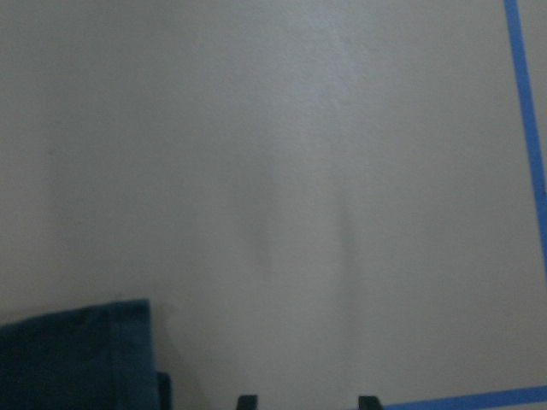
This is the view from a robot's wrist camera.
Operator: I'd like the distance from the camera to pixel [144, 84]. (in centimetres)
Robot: 26.7 centimetres
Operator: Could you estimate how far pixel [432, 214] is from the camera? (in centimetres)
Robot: 26.5 centimetres
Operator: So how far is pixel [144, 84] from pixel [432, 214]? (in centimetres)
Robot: 21.3 centimetres
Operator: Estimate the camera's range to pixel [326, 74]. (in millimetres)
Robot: 274 millimetres
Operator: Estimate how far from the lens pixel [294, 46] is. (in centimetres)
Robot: 27.6 centimetres
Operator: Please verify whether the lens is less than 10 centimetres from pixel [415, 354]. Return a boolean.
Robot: false
